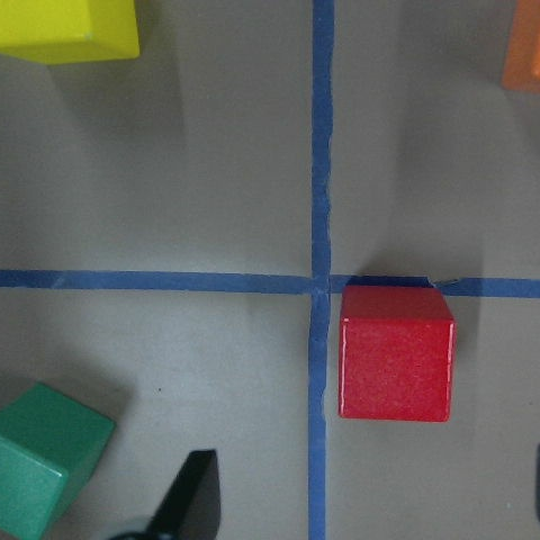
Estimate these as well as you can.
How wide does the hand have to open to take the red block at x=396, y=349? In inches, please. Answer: 1.9 in
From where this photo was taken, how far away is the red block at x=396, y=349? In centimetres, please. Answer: 22.2 cm
